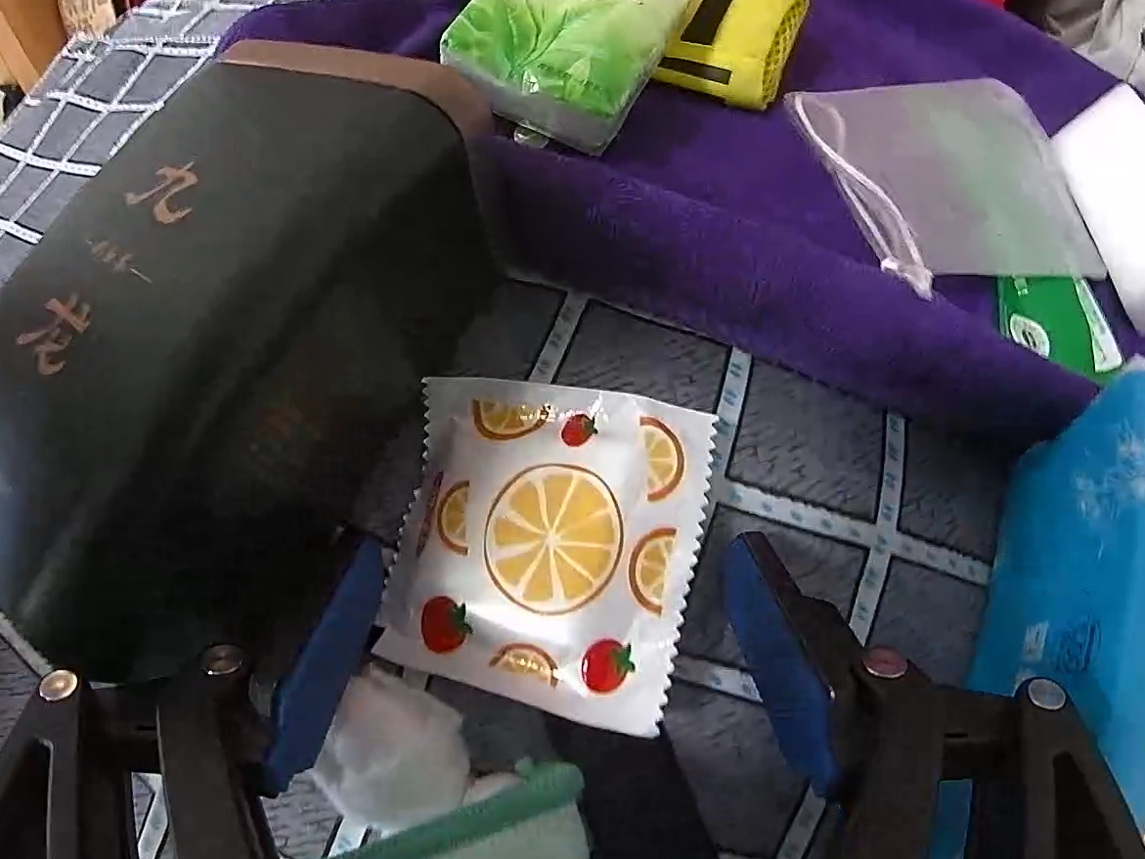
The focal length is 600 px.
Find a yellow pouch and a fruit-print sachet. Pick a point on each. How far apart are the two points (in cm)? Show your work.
Yellow pouch: pixel (732, 48), depth ≈ 16.5 cm
Fruit-print sachet: pixel (552, 529), depth ≈ 11.4 cm
Offset across the image ≈ 14.7 cm
Depth offset = 16.5 − 11.4 = 5.1 cm
Total distance = √(offset across the image² + depth offset²) = √(14.7² + 5.1²) = 15.6 cm
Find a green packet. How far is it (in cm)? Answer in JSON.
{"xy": [1053, 317], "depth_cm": 13.0}
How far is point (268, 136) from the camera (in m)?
0.094
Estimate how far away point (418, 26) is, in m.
0.188
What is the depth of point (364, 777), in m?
0.086
